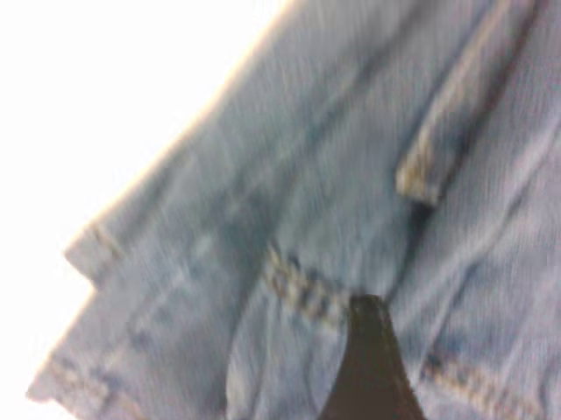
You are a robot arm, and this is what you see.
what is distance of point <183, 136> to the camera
7.4 inches.
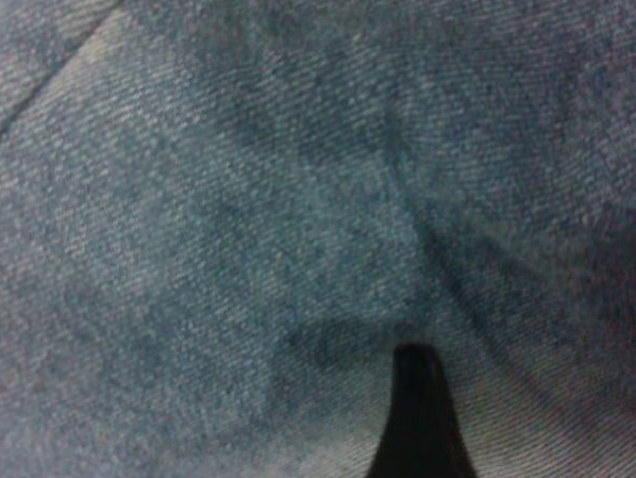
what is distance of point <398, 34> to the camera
4.6 inches.
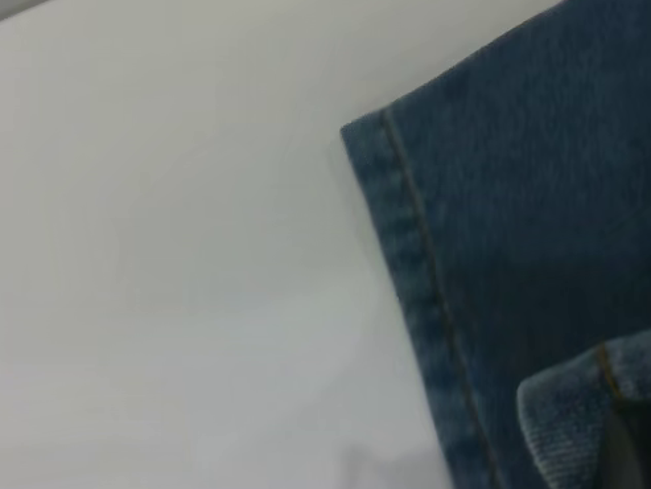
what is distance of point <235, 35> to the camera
12.1 inches.
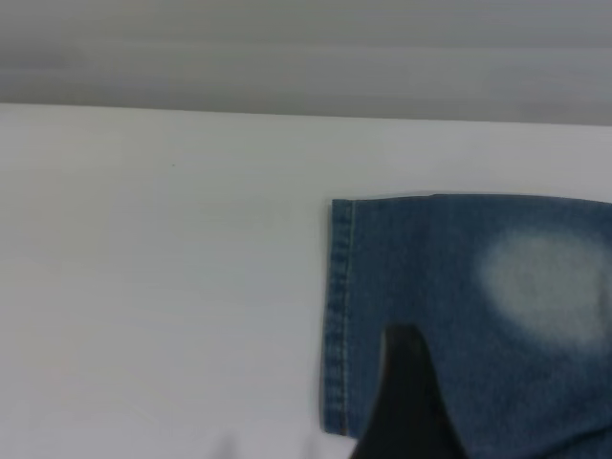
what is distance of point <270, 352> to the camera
16.9 inches.
